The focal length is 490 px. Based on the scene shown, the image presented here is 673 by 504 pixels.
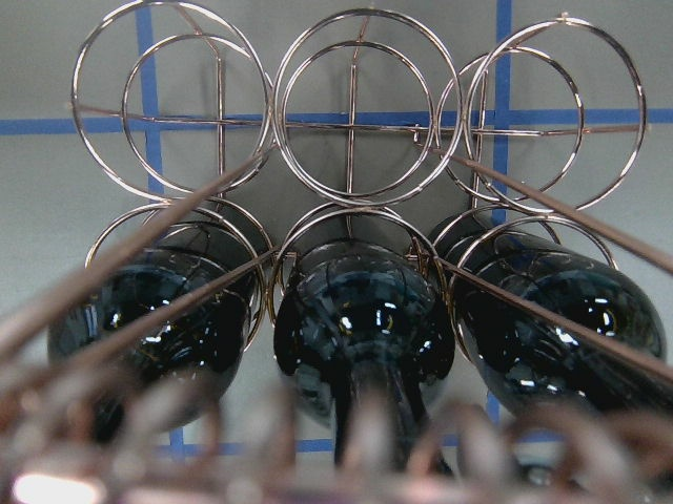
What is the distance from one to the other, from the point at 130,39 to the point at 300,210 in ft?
0.508

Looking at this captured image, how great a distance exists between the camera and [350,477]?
108 millimetres

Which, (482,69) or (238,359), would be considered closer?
(238,359)

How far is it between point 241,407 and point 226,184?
0.166m

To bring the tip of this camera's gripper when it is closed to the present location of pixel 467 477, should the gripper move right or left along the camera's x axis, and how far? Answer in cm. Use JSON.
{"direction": "right", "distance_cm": 1.8}

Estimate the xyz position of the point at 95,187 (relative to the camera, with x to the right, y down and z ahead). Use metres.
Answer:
(-0.168, -0.042, 0.329)

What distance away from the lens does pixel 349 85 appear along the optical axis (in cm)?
32.3

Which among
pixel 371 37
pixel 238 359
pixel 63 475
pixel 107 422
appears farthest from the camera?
pixel 371 37

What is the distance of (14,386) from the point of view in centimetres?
12.8

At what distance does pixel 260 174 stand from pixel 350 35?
0.109 metres

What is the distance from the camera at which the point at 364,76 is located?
1.059ft

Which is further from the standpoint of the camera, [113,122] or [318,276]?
[113,122]

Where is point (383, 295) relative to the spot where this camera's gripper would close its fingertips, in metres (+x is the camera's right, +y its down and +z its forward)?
(0.004, -0.043, 0.015)

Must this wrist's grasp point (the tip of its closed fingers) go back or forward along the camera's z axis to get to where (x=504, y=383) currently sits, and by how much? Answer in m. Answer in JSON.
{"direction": "forward", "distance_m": 0.035}

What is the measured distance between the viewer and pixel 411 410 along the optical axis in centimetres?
13.4

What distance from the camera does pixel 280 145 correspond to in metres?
0.244

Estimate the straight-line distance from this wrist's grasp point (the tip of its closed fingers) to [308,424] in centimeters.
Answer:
21.8

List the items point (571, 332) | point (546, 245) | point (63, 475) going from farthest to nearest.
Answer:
point (546, 245) → point (571, 332) → point (63, 475)

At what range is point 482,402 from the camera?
14.25 inches

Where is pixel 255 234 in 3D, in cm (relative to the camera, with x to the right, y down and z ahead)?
(-6.0, -1.0, 33.4)

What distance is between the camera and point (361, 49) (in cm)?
32.0

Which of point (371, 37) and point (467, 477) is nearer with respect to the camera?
point (467, 477)

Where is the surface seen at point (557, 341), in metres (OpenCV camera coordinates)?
(0.077, 0.033, 0.174)

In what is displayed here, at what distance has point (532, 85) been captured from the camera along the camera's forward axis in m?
0.328

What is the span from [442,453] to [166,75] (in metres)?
0.289

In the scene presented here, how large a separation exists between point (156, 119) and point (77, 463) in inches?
10.09

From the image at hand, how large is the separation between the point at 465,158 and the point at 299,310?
0.652 feet
